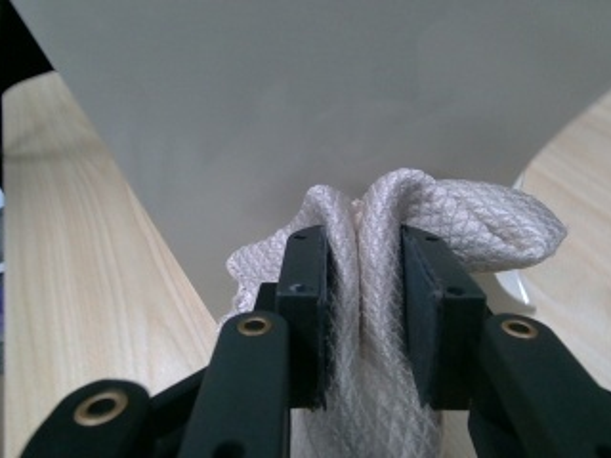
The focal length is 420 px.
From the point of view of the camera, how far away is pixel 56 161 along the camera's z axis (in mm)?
316

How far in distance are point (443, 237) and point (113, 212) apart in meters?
0.227

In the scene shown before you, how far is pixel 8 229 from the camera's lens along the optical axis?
10.63 inches

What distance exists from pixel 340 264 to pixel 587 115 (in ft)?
0.835

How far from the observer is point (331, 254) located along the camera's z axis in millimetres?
92

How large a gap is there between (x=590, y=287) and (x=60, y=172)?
33.6cm

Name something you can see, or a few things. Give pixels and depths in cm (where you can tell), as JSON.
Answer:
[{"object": "cloth", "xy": [451, 214], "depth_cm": 9.8}, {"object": "grey divider", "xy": [346, 98]}]

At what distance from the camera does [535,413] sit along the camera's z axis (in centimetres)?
4.9

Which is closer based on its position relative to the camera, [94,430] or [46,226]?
[94,430]

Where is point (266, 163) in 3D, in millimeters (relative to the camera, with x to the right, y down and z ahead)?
(-9, -15, 95)

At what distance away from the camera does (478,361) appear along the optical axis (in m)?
0.067

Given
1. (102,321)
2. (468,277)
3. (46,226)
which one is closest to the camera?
(468,277)

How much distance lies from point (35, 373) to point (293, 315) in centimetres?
18.1

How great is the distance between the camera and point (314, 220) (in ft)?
0.329

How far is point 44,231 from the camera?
0.861 feet

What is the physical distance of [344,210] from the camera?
0.095m

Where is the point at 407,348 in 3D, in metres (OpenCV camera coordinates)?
(0.021, 0.024, 0.084)
